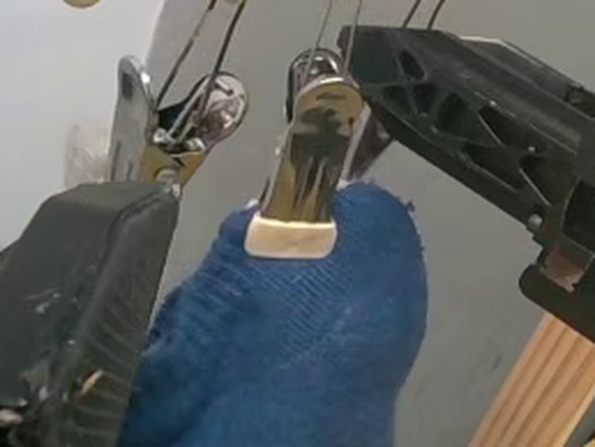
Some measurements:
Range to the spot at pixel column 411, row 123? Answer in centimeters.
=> Roughly 18.3 centimeters.
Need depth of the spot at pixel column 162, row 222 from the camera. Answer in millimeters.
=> Roughly 99 millimeters.
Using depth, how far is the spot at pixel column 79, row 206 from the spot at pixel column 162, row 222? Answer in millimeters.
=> Roughly 13 millimeters.
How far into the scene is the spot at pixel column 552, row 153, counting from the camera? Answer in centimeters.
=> Roughly 17.2 centimeters.
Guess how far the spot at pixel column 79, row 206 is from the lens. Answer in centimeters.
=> Roughly 8.7 centimeters.
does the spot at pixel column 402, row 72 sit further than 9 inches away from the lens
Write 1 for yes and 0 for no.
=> 0
